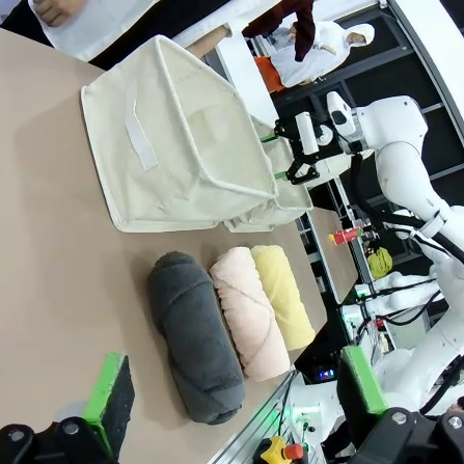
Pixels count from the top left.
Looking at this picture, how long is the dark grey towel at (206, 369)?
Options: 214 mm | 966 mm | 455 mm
214 mm
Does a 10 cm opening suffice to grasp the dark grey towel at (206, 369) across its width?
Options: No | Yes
Yes
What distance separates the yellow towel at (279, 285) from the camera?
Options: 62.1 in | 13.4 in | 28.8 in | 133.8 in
28.8 in
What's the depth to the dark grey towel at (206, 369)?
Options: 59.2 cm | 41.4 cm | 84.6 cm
41.4 cm
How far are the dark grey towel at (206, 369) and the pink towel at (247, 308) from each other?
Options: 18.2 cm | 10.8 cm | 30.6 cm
18.2 cm
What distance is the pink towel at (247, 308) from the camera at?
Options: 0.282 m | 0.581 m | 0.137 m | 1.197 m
0.581 m
